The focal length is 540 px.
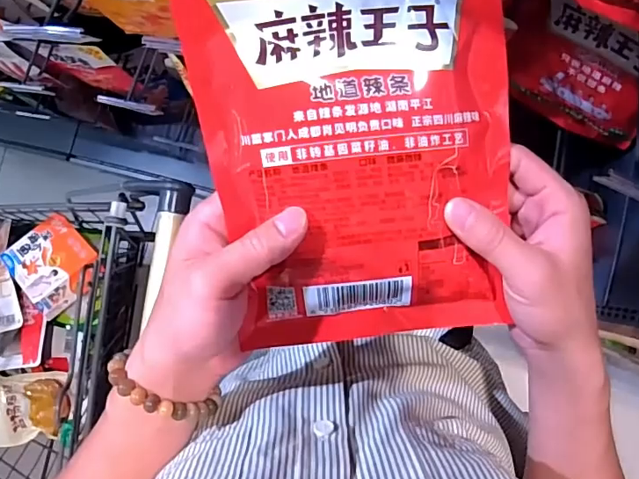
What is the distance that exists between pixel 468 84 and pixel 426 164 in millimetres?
53

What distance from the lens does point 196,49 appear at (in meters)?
0.27

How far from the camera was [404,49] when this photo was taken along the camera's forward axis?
27.9 cm

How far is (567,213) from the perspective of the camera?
29.7 cm

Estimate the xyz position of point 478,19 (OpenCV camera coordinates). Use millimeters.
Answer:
(93, -123, 275)

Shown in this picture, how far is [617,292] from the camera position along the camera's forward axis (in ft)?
2.31

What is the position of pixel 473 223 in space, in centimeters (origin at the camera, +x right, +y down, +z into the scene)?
(8.6, -1.1, 29.4)

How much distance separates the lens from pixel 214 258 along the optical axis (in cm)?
28.2

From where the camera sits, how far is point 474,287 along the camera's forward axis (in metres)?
0.32

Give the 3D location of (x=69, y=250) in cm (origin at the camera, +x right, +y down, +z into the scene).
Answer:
(-37.8, 1.0, 76.2)

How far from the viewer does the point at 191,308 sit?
279 millimetres

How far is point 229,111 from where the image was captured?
11.02 inches

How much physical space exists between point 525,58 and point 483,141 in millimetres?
495

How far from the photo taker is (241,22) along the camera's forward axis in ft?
0.89

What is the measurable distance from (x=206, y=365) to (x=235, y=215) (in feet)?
0.30
